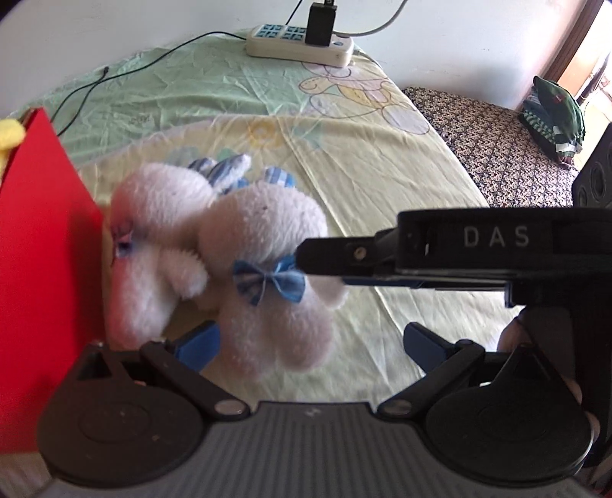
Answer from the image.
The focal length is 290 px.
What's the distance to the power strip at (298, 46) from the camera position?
34.4 centimetres
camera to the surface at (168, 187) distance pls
15.0 centimetres
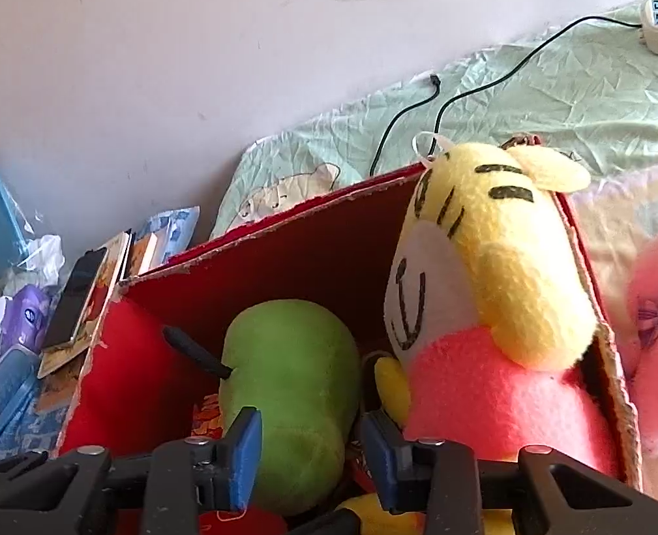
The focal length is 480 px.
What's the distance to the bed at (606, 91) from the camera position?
40.9 centimetres
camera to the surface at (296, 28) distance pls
57.4 centimetres
